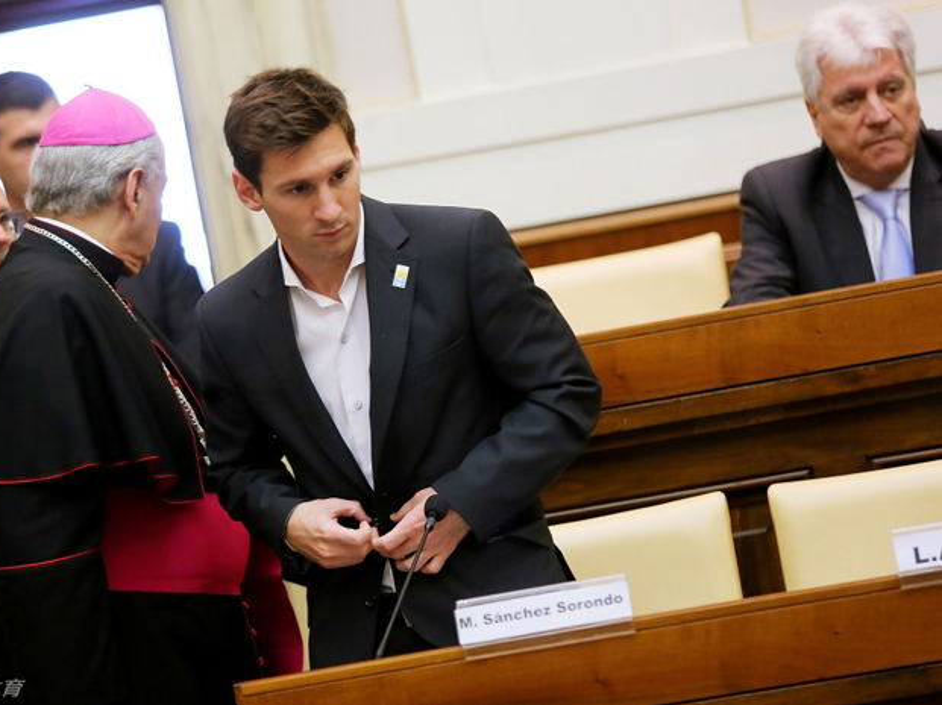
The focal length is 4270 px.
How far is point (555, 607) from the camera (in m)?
5.22
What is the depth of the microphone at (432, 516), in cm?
542.1
